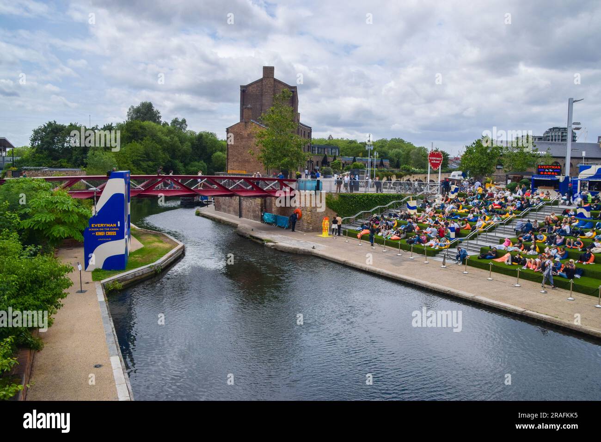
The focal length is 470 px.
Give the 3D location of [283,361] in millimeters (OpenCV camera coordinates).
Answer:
(-494, 4125, 13742)

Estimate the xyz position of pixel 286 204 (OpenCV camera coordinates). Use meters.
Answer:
(-1.17, -1.36, 38.75)

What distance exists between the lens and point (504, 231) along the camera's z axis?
1089 inches

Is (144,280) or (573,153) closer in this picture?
(144,280)

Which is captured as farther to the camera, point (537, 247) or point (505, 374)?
point (537, 247)

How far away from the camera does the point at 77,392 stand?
10.6 m

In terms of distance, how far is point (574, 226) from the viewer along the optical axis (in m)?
25.1

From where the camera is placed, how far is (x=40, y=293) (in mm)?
12305

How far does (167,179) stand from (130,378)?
20010mm

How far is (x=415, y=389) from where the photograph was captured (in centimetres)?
1226

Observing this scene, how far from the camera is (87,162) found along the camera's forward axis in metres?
64.5

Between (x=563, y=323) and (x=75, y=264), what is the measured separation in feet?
68.9

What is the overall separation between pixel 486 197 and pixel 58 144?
6528cm

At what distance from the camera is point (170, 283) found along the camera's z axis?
72.9ft

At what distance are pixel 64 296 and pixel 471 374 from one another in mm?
11802

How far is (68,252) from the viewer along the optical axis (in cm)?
2639

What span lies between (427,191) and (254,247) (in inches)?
672

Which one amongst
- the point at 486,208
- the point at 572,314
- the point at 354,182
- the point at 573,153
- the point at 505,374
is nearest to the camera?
the point at 505,374

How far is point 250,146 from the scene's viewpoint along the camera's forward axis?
185 feet

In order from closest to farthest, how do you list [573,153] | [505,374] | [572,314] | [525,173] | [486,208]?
[505,374] < [572,314] < [486,208] < [525,173] < [573,153]

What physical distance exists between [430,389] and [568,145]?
28.8 meters

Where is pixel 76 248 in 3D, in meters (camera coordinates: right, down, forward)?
(-13.32, 1.61, 27.89)
